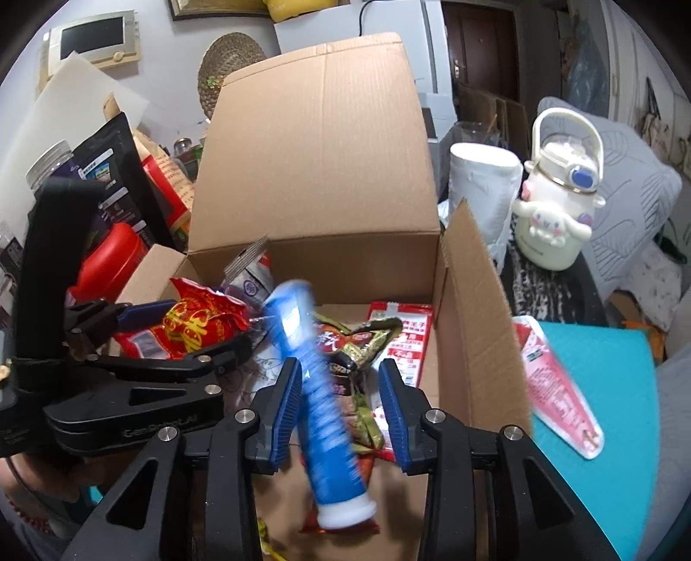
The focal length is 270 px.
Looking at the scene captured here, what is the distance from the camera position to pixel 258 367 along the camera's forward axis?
7.28 inches

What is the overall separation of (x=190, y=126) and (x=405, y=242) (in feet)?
1.998

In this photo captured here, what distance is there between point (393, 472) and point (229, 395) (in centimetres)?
13.1

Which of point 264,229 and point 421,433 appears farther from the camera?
point 264,229

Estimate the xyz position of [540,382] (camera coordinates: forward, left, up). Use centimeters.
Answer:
(16.4, -16.5, -7.2)

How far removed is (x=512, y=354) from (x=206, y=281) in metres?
0.273

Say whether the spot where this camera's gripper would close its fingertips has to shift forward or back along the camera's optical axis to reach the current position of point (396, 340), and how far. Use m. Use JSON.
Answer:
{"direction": "forward", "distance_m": 0.087}

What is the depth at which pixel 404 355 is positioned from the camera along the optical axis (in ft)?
0.673

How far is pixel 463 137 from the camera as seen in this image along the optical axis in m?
0.371

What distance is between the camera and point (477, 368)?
0.356 feet

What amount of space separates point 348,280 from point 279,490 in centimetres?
18.6

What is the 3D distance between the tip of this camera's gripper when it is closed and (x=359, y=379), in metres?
0.033

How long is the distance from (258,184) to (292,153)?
0.133ft

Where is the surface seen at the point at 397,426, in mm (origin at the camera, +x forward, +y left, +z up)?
(79, -19, -43)

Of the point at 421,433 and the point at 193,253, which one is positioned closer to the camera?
the point at 421,433

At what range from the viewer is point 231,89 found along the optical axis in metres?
0.233

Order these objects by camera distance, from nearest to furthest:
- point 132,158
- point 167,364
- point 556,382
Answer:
point 167,364
point 556,382
point 132,158

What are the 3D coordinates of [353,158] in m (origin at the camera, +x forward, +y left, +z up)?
(0.194, -0.010, 0.109)

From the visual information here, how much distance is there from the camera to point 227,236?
8.60 inches

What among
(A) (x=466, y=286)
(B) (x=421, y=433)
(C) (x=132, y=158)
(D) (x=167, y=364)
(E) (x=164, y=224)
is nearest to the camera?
(B) (x=421, y=433)

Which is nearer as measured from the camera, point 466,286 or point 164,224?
point 466,286

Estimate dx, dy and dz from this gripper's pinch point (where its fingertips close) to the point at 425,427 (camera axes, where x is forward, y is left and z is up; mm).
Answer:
(-56, -26, -5)

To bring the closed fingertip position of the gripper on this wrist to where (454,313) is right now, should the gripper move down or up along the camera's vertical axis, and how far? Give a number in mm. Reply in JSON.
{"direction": "up", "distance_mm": 24}

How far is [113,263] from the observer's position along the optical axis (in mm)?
175

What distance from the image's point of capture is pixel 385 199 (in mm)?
188

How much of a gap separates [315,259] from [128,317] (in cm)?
15.6

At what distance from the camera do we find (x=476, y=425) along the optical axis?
0.096 m
